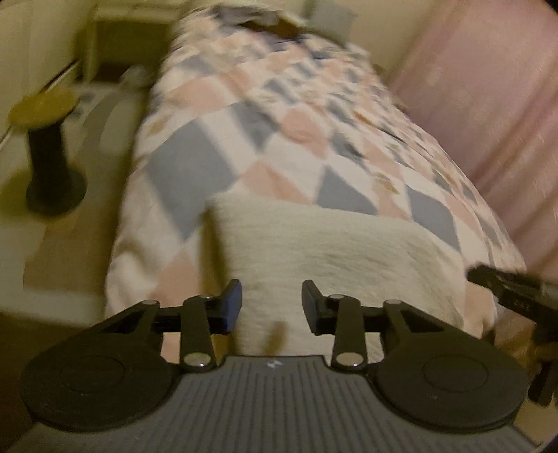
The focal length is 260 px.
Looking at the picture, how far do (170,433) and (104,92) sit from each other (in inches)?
74.45

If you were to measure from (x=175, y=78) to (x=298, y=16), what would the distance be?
165.0cm

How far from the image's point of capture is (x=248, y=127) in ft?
1.631

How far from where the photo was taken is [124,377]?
0.048 metres

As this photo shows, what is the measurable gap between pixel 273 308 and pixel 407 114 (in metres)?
2.471

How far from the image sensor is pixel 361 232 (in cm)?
27.8

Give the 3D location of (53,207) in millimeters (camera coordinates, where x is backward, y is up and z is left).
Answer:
(-715, 71, 835)

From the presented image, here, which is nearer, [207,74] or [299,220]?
[299,220]

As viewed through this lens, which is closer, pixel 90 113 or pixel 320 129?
pixel 320 129

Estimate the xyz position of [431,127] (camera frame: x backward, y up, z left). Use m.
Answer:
(-1.840, 0.844, -1.338)

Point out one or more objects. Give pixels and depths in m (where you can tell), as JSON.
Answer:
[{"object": "pink curtain", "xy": [488, 87]}, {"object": "cream fleecy garment", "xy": [331, 258], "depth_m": 0.245}, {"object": "round-topped dark stool", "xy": [49, 153]}]

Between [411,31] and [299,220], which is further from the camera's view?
[411,31]

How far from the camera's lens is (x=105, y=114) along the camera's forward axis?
115.4 cm

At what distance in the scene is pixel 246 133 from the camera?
479 millimetres

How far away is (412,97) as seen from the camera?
198.0cm

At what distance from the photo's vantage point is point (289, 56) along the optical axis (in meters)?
1.108

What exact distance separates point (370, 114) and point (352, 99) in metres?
0.149

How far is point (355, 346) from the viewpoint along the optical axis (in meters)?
0.067
